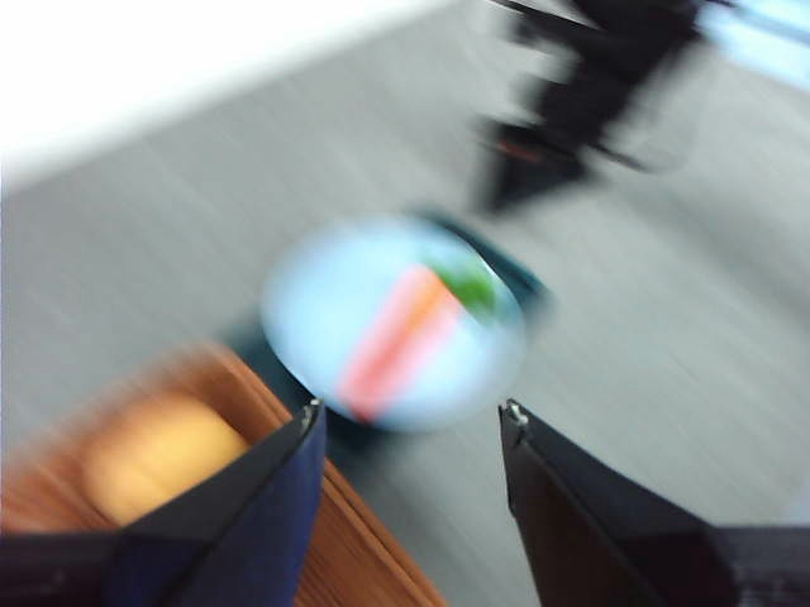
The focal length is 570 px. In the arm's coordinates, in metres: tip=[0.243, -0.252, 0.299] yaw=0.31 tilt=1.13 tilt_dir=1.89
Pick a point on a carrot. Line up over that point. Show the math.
Carrot: pixel (399, 337)
Going straight down, the gripper lands: below the picture
Offset right in the picture ≈ -0.017 m
Offset up in the picture ≈ 0.254 m
Picture right, in the arm's axes = (cos(yaw), sin(yaw)) = (cos(0.31), sin(0.31)) = (0.952, 0.305)
Picture up, in the arm's axes = (-sin(yaw), cos(yaw)) = (-0.305, 0.952)
Move = offset right * picture right + offset up * picture up = -0.017 * (0.952, 0.305) + 0.254 * (-0.305, 0.952) = (-0.094, 0.237) m
Goal = tip + move = (0.243, -0.252) + (-0.094, 0.237) = (0.149, -0.015) m
Distance to move = sqrt((-0.094)^2 + 0.237^2) = 0.255 m
Lined up to begin with (within 0.02 m)? 0.255 >= 0.02, so no
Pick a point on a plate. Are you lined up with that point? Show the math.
Plate: pixel (311, 318)
Going straight down, the gripper lands: below the picture
Offset right in the picture ≈ -0.095 m
Offset up in the picture ≈ 0.276 m
Picture right, in the arm's axes = (cos(yaw), sin(yaw)) = (cos(0.31), sin(0.31)) = (0.952, 0.305)
Picture up, in the arm's axes = (-sin(yaw), cos(yaw)) = (-0.305, 0.952)
Move = offset right * picture right + offset up * picture up = -0.095 * (0.952, 0.305) + 0.276 * (-0.305, 0.952) = (-0.175, 0.234) m
Goal = tip + move = (0.243, -0.252) + (-0.175, 0.234) = (0.068, -0.018) m
Distance to move = sqrt((-0.175)^2 + 0.234^2) = 0.292 m
Lined up (within 0.02 m)? 0.292 >= 0.02, so no
